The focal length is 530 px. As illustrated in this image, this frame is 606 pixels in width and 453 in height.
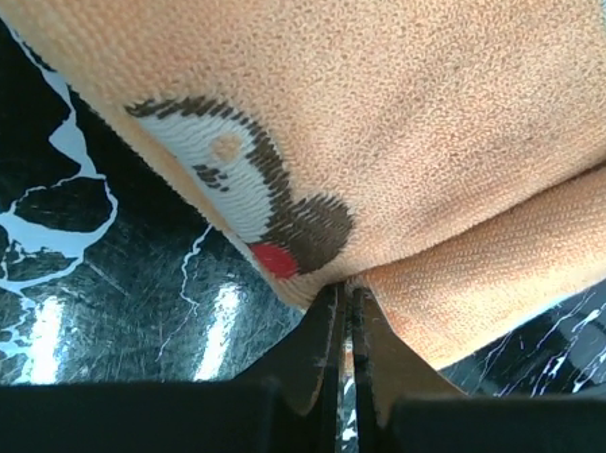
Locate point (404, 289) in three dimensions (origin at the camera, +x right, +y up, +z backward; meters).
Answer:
(0.027, -0.017, -0.138)

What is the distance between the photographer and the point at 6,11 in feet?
0.267

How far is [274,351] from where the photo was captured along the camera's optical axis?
9.6cm

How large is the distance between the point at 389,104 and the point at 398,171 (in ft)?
0.054

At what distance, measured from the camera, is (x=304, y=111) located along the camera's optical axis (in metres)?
0.102

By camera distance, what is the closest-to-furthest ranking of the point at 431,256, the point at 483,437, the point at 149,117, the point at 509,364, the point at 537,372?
the point at 483,437 → the point at 149,117 → the point at 431,256 → the point at 509,364 → the point at 537,372

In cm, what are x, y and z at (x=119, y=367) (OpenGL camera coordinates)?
(-4.7, -3.6, -13.9)

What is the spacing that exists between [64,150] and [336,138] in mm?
51

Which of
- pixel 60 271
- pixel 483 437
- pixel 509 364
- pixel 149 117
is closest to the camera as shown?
pixel 483 437

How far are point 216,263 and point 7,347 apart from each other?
4.8 centimetres

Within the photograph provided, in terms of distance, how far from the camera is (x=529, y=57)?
0.365ft

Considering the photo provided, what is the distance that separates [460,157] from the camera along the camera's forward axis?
0.395ft

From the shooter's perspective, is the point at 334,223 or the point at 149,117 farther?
the point at 334,223

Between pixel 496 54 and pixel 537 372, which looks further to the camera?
pixel 537 372

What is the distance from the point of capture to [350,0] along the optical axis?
3.73 inches

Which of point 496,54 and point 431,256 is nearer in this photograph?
point 496,54

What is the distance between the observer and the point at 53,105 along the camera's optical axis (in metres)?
0.097

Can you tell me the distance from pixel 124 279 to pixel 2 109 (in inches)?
1.80

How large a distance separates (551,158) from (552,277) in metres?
0.032

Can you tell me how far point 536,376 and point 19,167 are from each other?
29.1 centimetres

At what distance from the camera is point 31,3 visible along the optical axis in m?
0.080

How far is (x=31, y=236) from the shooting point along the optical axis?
109 millimetres

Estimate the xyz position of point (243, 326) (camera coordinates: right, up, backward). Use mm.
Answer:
(-17, -29, -152)
